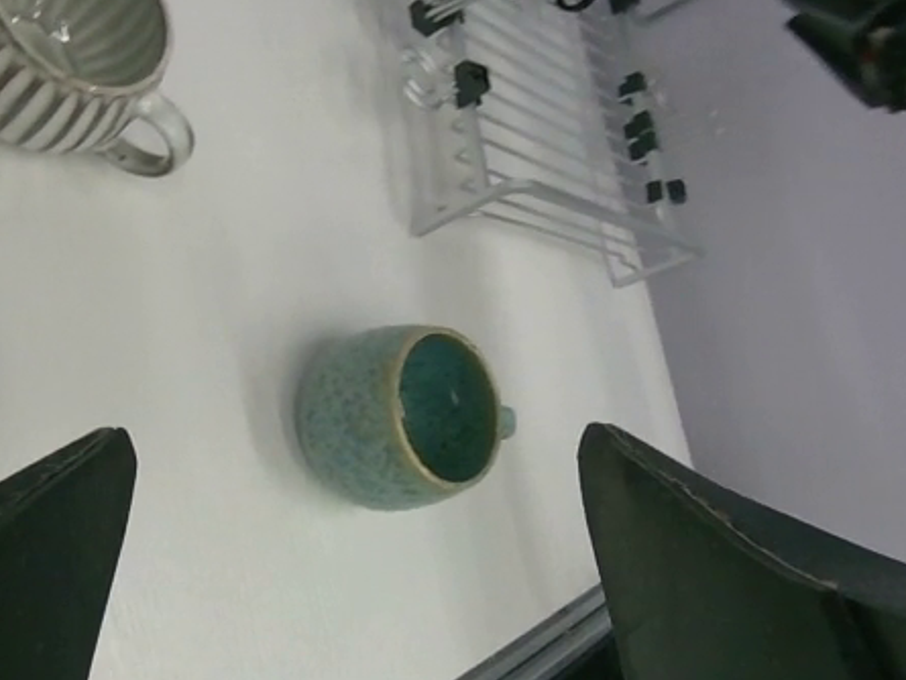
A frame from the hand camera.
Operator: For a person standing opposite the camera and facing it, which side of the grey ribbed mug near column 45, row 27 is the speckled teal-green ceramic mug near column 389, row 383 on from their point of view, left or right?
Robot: left
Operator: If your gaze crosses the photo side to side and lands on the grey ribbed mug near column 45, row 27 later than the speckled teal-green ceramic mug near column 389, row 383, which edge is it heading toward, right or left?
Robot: left
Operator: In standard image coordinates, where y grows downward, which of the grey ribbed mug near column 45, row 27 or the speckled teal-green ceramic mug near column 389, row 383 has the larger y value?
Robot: the speckled teal-green ceramic mug
